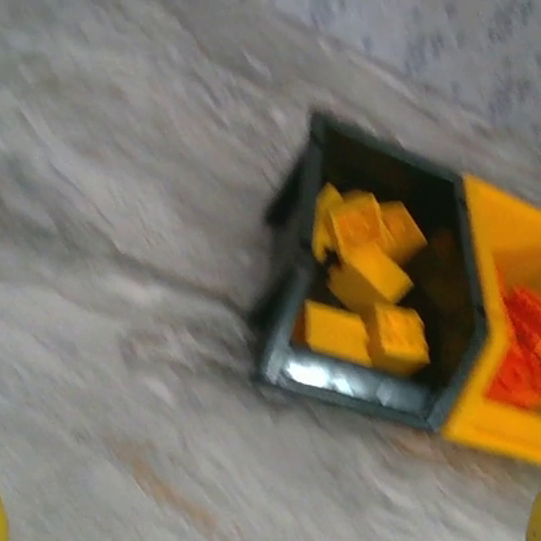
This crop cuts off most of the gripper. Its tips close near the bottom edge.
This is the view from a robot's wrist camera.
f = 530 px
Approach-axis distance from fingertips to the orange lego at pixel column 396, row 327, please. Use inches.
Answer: 8.6 in.
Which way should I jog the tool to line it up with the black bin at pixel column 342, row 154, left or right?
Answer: Right.
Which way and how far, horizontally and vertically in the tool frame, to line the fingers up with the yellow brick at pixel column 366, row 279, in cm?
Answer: 6.6 cm to the right and 5.2 cm down.
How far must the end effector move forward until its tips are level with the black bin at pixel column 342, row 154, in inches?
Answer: 11.8 in.
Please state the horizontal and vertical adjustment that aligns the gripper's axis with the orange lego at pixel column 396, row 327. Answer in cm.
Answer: 8.0 cm to the right and 7.0 cm down.
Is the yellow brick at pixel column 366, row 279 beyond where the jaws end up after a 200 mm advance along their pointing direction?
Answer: Yes.
